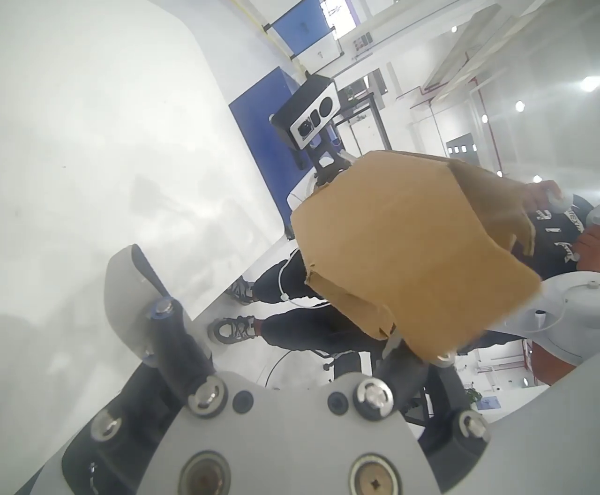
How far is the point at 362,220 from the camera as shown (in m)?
0.113

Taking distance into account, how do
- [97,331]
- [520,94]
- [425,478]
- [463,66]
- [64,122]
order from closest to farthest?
1. [425,478]
2. [97,331]
3. [64,122]
4. [520,94]
5. [463,66]

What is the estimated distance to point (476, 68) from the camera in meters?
4.962

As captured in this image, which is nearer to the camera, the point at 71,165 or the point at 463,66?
the point at 71,165

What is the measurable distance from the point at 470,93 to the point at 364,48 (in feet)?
10.104

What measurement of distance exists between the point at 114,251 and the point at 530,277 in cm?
33.0

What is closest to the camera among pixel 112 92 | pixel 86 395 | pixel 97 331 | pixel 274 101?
pixel 86 395

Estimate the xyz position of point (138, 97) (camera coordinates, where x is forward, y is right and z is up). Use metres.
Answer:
(0.340, -0.245, 0.239)

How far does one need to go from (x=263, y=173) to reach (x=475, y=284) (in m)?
0.634

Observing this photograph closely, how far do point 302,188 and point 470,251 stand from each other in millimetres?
295

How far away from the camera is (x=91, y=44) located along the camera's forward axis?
28.8cm

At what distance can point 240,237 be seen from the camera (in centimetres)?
46.2

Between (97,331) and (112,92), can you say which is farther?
(112,92)

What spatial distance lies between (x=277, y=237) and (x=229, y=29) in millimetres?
3317

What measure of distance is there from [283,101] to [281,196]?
10.12 inches

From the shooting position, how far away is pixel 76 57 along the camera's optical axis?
264 mm

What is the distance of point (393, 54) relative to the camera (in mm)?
4562

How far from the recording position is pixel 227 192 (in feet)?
1.533

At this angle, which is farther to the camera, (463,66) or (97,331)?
(463,66)

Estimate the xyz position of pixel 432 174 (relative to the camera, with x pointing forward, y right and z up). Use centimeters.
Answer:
(9.6, 6.2, 3.2)

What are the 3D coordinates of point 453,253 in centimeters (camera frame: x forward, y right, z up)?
(7.7, 5.7, -0.2)

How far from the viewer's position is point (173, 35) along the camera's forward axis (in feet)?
1.515

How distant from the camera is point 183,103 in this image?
0.431 m
